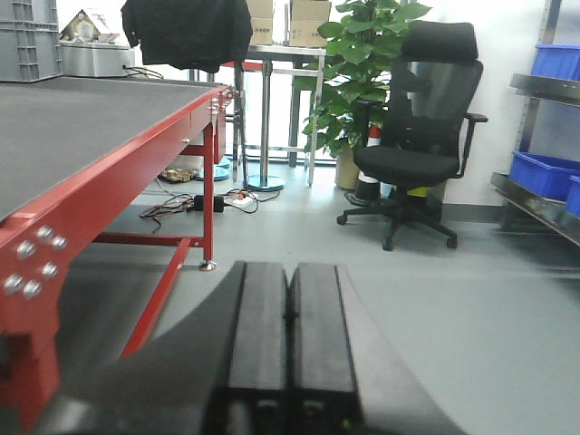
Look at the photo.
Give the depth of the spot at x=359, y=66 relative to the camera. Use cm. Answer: 278.8 cm
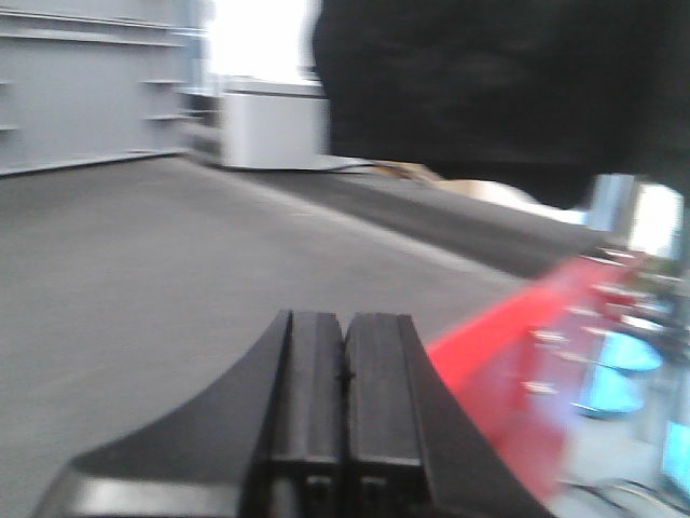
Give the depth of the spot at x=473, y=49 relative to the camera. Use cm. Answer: 66.7 cm
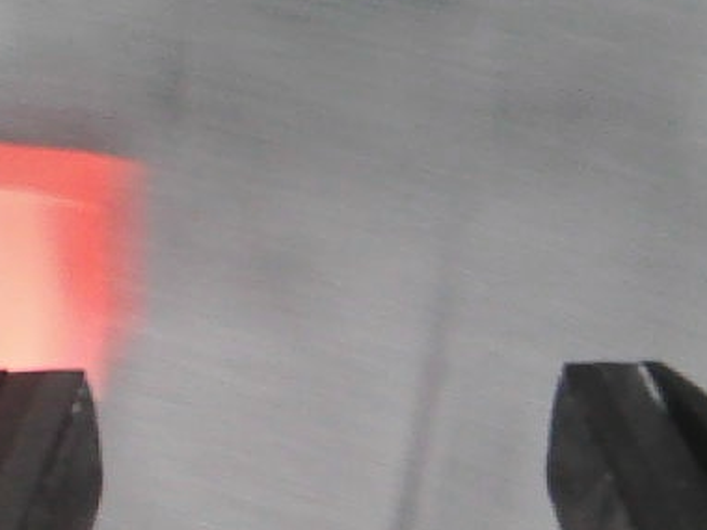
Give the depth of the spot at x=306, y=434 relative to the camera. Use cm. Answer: 18.7 cm
